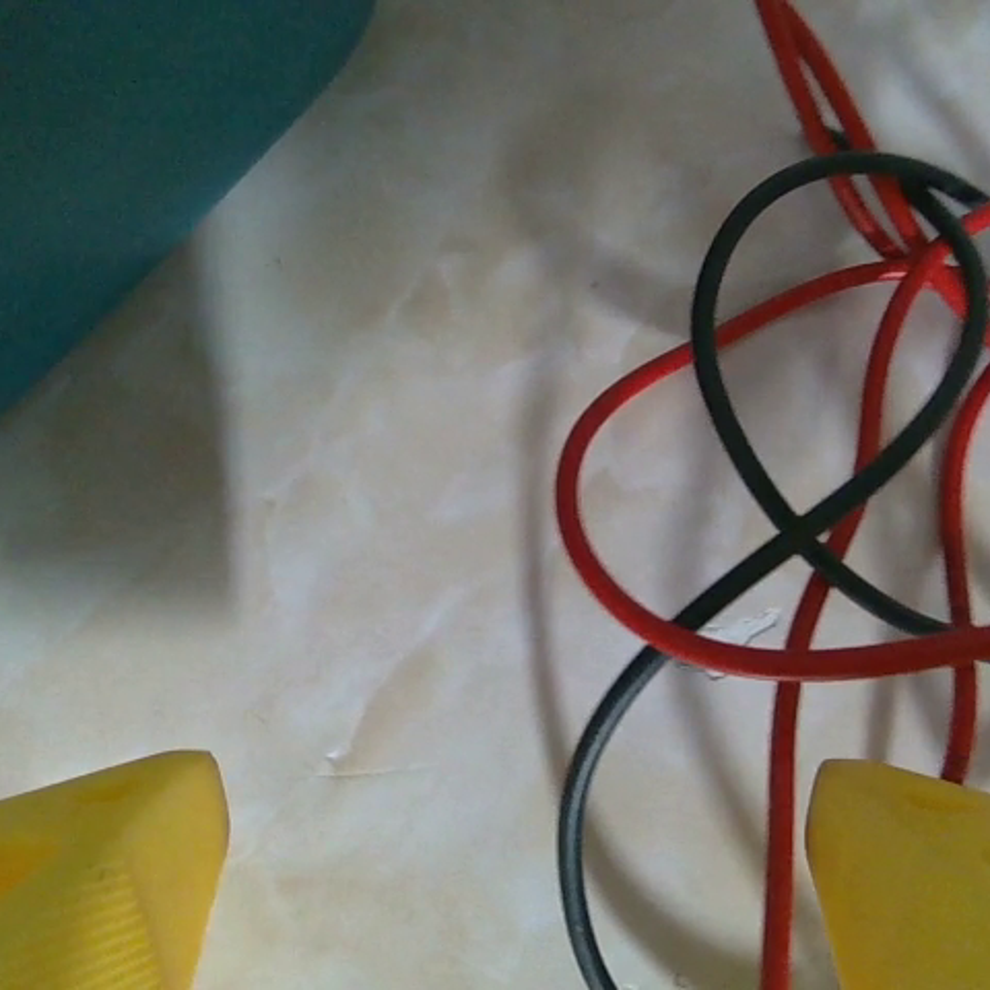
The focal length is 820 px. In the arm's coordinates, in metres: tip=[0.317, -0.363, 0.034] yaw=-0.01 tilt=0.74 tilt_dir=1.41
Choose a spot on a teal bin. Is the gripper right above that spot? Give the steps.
Teal bin: at (54, 139)
Spot straight below the gripper: (499, 787)
Error right in the image ≈ -0.050 m
Error up in the image ≈ 0.062 m
Image right, in the arm's axes = (cos(yaw), sin(yaw)) = (cos(-0.01), sin(-0.01)) = (1.000, -0.010)
Image up, in the arm's axes = (-sin(yaw), cos(yaw)) = (0.010, 1.000)
Move = error right * image right + error up * image up = -0.050 * (1.000, -0.010) + 0.062 * (0.010, 1.000) = (-0.049, 0.062) m
New position = tip + move = (0.317, -0.363) + (-0.049, 0.062) = (0.268, -0.301) m
Distance to move = sqrt((-0.049)^2 + 0.062^2) = 0.079 m
Lined up (within 0.02 m)? 0.079 >= 0.02, so no
